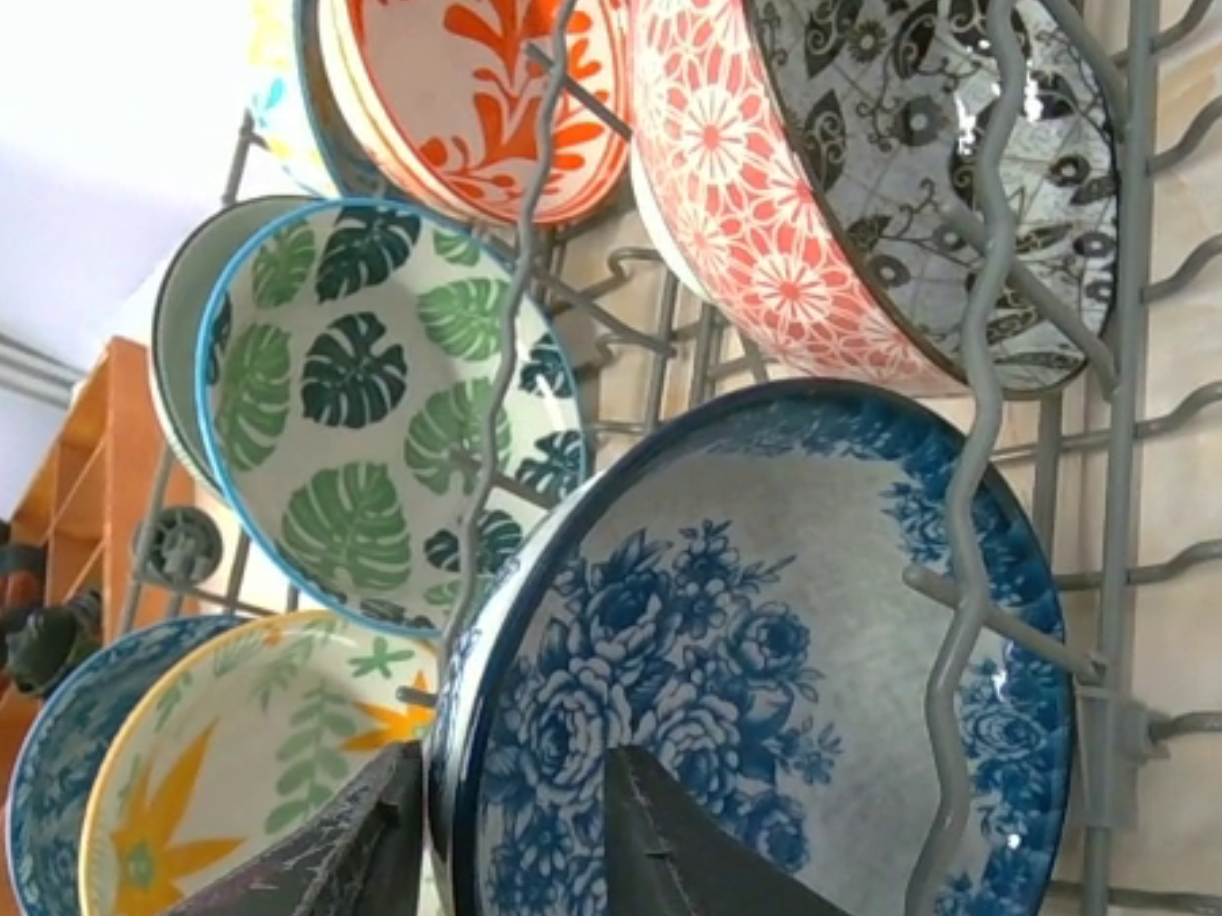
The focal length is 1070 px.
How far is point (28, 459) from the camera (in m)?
0.931
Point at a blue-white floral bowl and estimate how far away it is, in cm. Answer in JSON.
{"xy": [69, 741], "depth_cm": 29.7}
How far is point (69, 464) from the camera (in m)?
0.684
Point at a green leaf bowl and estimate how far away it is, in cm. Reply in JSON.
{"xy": [345, 364], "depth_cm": 33.1}
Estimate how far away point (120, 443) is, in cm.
59.5
